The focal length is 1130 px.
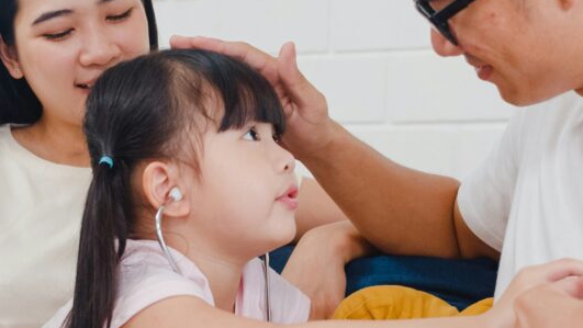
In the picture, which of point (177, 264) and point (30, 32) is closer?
point (177, 264)

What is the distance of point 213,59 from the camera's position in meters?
1.52

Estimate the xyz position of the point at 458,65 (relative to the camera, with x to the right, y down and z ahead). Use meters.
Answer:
(0.36, -0.21, 2.43)

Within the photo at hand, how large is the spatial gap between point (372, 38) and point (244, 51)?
3.15 ft

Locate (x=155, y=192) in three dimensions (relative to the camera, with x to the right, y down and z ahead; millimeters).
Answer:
(-175, 37, 1456)

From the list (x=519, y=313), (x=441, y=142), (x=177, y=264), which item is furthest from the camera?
(x=441, y=142)

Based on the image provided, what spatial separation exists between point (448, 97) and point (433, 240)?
27.0 inches

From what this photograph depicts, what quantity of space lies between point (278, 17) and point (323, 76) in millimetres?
186

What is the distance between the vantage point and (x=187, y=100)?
1.47 meters

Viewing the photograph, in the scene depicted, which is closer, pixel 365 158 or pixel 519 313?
pixel 519 313

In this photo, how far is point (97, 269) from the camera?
1.40 meters

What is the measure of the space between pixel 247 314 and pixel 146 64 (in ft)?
1.21

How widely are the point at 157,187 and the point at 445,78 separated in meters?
1.14

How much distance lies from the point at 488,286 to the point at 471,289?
0.03 meters

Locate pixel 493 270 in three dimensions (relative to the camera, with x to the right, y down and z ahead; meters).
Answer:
(0.32, 0.17, 1.82)

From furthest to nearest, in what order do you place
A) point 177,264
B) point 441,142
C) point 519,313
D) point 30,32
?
point 441,142 > point 30,32 > point 177,264 > point 519,313

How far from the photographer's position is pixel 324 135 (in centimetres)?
172

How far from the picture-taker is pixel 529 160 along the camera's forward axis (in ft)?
5.12

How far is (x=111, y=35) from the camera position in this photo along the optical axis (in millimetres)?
1768

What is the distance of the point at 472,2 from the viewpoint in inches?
52.0

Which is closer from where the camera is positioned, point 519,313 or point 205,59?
point 519,313

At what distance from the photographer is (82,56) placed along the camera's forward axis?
1.73 m

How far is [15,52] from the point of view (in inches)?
71.4
